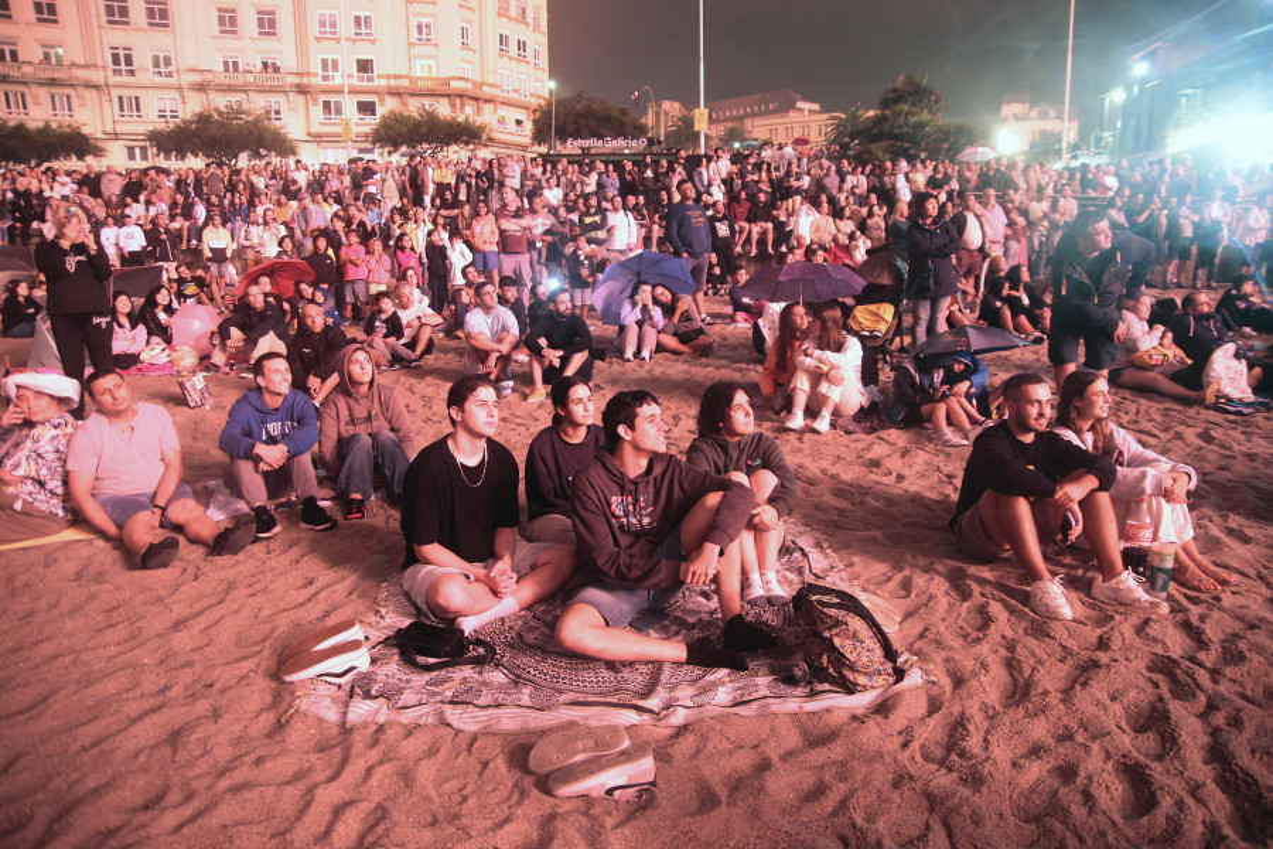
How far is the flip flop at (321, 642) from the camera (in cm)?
368.9
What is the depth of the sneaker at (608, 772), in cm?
282.8
